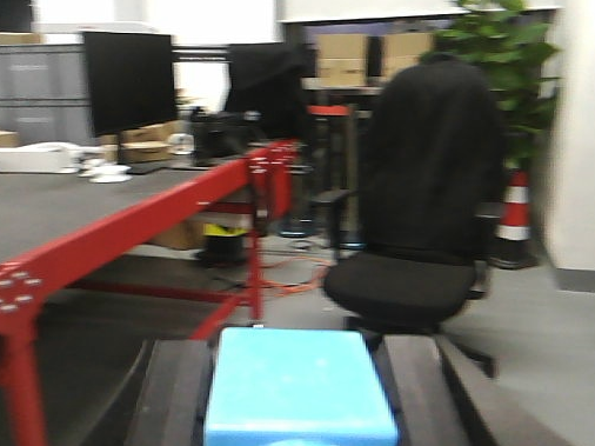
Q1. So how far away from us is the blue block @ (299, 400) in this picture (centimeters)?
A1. Roughly 8.8 centimeters.

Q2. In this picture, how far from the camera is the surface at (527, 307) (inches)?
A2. Its depth is about 99.6 inches.

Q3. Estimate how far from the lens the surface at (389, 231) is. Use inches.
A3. Somewhere near 84.8 inches.

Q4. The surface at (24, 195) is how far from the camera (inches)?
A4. About 65.7 inches.

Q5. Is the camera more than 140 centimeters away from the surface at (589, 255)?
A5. yes

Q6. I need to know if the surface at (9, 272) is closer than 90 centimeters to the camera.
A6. no

